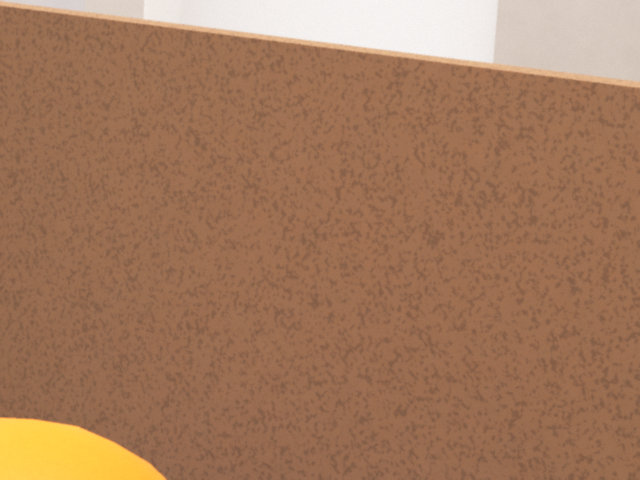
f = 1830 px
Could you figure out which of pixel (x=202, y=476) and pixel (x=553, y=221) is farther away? pixel (x=202, y=476)
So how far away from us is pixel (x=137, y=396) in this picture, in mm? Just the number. 351
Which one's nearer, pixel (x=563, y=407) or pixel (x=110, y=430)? pixel (x=563, y=407)
